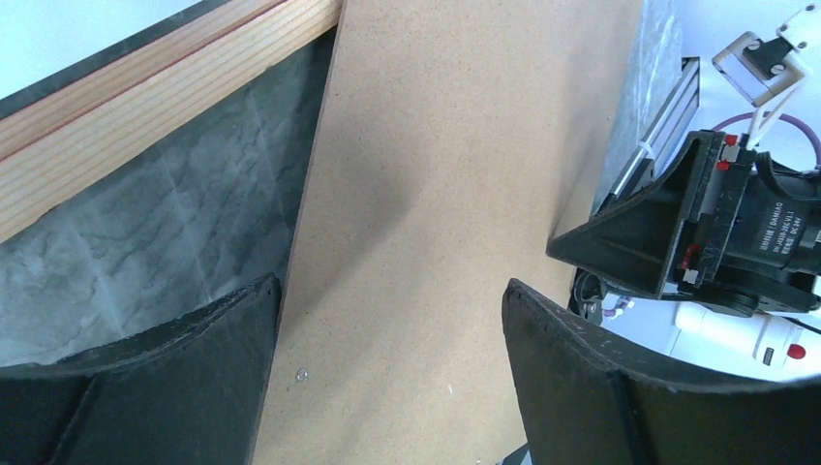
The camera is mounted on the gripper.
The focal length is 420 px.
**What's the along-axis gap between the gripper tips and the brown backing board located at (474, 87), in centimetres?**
10.7

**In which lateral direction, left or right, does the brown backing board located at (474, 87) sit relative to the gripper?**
right

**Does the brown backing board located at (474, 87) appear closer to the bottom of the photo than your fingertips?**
no

